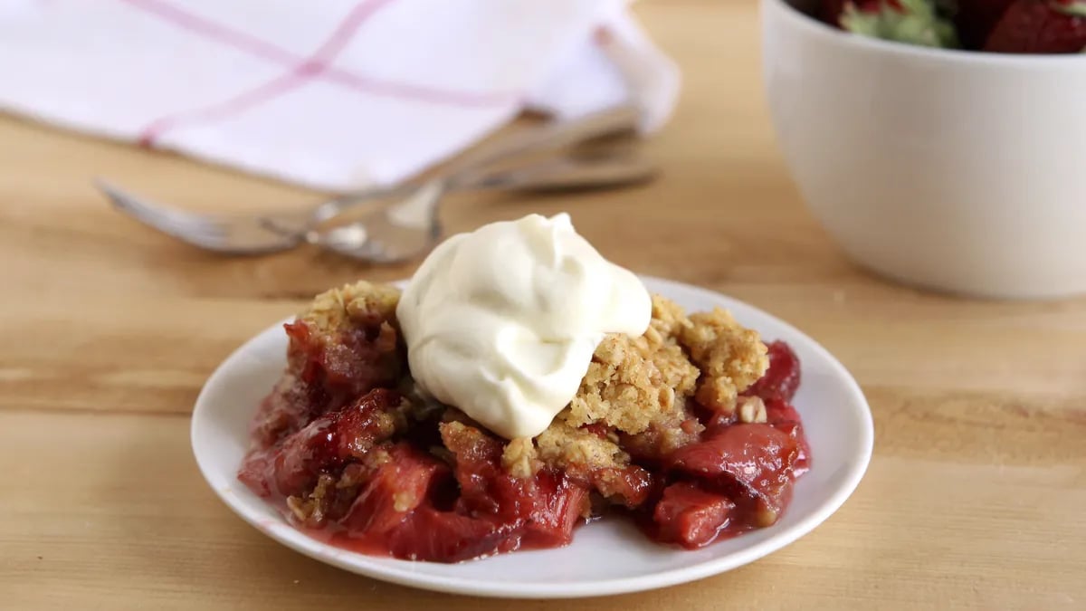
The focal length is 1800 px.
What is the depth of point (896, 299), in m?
0.558
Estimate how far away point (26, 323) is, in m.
0.543
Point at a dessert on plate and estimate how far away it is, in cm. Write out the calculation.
Position in the image: (525, 405)
Endpoints: (260, 410), (794, 410)
Size in pixels = 794 − 260 = 534 px
Physical size ≈ 12.3 cm
Depth = focal length × physical size / size in pixels = 1800 × 12.3 / 534 = 41.5 cm
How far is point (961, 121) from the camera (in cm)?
51.1
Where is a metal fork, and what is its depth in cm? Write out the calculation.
Position in the image: (304, 220)
Endpoints: (121, 211), (634, 124)
Size in pixels = √((634 − 121)² + (211 − 124)²) = 520 px
Physical size ≈ 17.6 cm
Depth = focal length × physical size / size in pixels = 1800 × 17.6 / 520 = 60.9 cm
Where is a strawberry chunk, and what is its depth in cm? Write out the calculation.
Position in the image: (320, 446)
Endpoints: (249, 487), (398, 402)
Size in pixels = √((398 − 249)² + (487 − 402)²) = 172 px
Physical size ≈ 3.9 cm
Depth = focal length × physical size / size in pixels = 1800 × 3.9 / 172 = 40.8 cm
